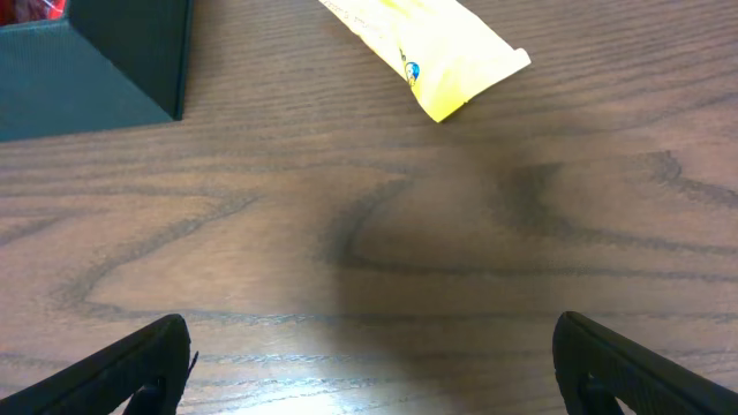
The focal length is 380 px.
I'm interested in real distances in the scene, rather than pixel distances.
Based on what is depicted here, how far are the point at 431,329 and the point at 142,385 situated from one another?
12.4 cm

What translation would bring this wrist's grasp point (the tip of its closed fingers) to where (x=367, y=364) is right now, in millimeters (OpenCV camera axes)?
(1, 38, 77)

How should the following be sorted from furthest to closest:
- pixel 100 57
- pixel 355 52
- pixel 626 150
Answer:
pixel 355 52
pixel 626 150
pixel 100 57

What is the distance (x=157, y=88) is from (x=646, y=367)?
0.232 metres

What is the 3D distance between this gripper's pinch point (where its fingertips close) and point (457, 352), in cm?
9.2

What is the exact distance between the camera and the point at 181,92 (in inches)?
8.77

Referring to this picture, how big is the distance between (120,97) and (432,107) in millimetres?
161

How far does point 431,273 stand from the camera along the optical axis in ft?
0.596

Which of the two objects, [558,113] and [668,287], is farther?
[558,113]

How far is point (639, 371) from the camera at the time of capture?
0.207ft

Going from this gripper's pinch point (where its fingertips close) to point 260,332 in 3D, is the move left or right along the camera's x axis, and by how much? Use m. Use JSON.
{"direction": "left", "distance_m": 0.051}

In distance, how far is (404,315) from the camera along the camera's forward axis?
0.177m

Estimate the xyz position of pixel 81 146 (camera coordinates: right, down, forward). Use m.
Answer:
(-0.168, -0.035, 0.220)

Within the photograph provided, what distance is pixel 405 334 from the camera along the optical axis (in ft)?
0.573

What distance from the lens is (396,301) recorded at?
7.06 inches

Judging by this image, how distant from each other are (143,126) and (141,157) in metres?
0.020

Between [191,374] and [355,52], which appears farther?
[355,52]

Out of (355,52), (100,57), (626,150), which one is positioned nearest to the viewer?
(100,57)

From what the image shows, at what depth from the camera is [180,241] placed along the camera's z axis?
19.7cm

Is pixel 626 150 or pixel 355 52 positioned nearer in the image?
pixel 626 150

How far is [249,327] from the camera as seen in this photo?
0.181 metres

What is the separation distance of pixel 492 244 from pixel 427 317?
0.048 meters

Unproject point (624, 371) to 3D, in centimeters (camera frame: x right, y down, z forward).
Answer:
(4.6, 2.9, 6.6)

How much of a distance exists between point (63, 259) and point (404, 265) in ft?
0.596

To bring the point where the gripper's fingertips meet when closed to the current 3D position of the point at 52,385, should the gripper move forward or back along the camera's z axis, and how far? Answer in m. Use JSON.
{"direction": "back", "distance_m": 0.030}

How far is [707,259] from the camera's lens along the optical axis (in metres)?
0.173

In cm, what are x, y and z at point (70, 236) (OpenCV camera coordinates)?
(-16.1, 1.7, 20.3)
